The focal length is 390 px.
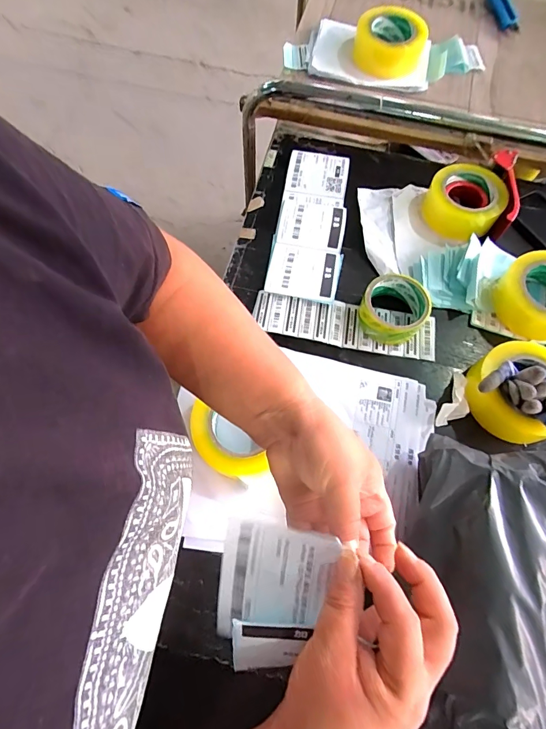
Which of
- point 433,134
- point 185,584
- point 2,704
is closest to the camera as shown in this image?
point 2,704

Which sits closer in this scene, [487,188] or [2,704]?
[2,704]

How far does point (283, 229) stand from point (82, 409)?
493mm

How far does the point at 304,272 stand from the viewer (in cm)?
58.2

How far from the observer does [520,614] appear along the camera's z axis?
334mm

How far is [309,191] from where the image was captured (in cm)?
66.1

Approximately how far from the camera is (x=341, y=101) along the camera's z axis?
0.668 m

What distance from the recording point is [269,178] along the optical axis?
67.1cm

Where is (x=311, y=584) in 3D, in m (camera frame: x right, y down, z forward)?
(0.026, 0.151, 0.268)

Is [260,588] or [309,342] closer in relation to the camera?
[260,588]

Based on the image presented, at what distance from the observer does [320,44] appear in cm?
76.4

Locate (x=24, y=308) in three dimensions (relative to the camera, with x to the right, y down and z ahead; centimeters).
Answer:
(-10.1, -2.3, 15.9)

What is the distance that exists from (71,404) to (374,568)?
203mm

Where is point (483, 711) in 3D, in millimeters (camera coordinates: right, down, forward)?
(172, 282, 317)

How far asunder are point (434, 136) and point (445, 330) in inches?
14.82

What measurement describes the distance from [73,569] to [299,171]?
65.7cm

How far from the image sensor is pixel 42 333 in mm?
168

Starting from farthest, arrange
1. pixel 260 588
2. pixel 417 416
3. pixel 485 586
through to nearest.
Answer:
pixel 417 416, pixel 485 586, pixel 260 588

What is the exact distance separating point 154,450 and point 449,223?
0.589 metres

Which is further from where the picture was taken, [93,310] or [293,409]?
[293,409]

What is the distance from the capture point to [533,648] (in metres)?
0.328

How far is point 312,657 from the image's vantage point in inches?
9.10

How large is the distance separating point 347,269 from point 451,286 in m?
0.154
